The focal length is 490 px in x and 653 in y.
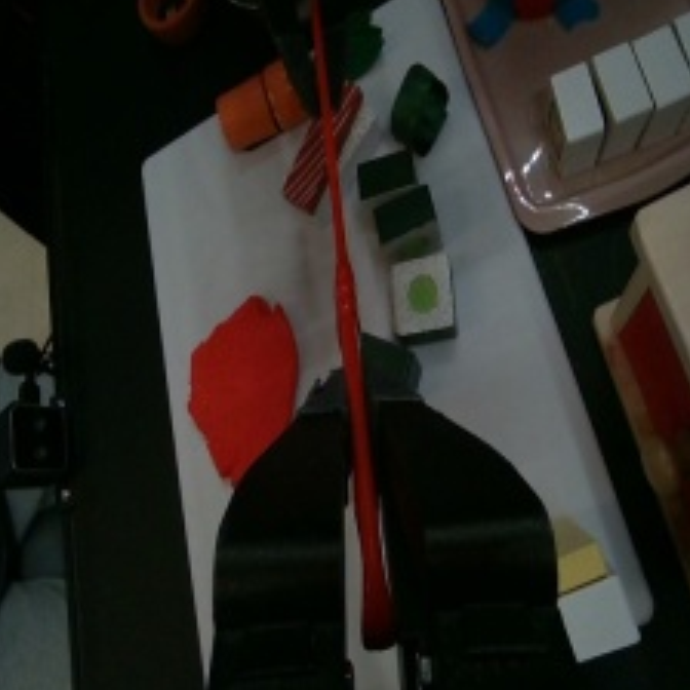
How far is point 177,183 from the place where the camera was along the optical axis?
39.2cm

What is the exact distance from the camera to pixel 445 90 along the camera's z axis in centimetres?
31.6

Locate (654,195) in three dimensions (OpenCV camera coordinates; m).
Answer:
(0.185, -0.067, 0.290)

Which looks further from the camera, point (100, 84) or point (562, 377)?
point (100, 84)

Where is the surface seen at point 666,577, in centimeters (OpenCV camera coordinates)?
(16.7, 9.1, 25.5)

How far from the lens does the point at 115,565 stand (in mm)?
345

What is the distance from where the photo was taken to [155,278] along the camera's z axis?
1.246 ft

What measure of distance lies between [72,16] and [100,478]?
36.4 cm

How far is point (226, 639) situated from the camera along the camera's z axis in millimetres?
71

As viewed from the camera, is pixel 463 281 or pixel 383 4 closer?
pixel 463 281

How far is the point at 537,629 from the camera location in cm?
7.0

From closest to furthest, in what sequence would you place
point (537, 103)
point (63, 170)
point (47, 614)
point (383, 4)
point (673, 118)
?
point (673, 118), point (537, 103), point (383, 4), point (63, 170), point (47, 614)

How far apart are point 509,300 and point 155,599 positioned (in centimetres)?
27.9

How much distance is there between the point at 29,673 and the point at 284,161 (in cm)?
50.9

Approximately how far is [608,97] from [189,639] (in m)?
0.36

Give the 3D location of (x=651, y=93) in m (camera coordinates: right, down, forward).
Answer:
(0.169, -0.104, 0.265)

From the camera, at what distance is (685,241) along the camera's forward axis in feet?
0.61

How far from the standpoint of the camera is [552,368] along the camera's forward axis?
288mm

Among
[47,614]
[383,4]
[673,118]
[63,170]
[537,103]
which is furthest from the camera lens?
[47,614]

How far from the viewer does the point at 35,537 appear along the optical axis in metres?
0.62

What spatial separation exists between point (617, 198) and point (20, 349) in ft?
1.43

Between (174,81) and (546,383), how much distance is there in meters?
0.36

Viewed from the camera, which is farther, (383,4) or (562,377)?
(383,4)
